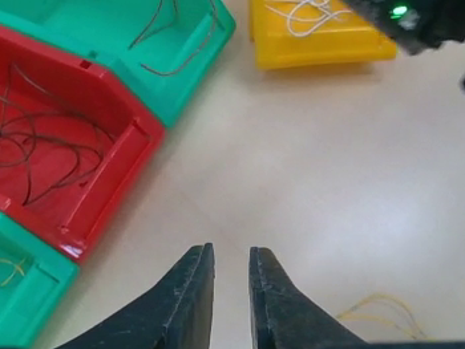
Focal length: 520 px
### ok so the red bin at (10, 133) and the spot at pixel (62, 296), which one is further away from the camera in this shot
The red bin at (10, 133)

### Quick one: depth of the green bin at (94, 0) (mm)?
490 millimeters

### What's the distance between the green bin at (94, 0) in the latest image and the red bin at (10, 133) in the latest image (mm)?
151 millimeters

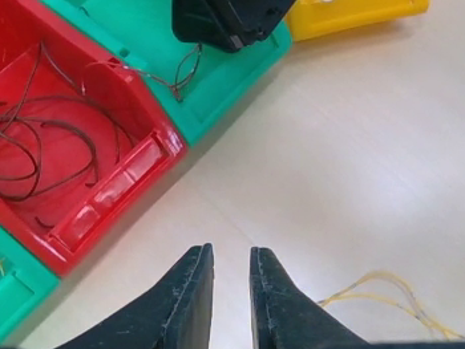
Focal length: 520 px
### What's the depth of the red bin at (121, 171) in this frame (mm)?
337 millimeters

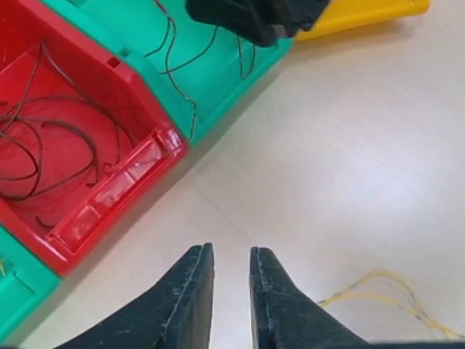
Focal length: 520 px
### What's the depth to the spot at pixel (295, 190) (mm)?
379 millimeters

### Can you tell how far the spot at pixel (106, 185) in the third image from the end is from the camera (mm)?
366 millimeters

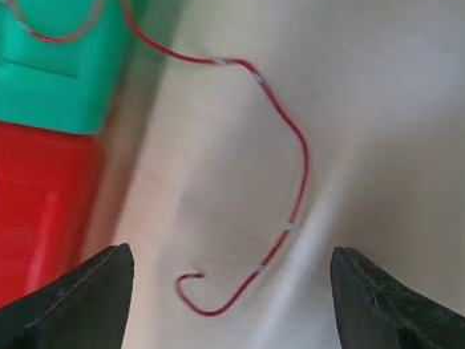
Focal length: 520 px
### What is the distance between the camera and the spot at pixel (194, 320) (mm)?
177 millimeters

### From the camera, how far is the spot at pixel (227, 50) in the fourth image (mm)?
159 millimeters

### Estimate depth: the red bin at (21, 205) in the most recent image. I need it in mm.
151 millimeters

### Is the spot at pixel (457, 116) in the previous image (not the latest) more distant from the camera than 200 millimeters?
Yes

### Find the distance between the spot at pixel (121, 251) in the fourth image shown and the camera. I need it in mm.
144 millimeters

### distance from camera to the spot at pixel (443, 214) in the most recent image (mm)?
140 millimeters

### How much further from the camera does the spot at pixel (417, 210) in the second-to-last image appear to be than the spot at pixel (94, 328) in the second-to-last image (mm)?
284 millimeters

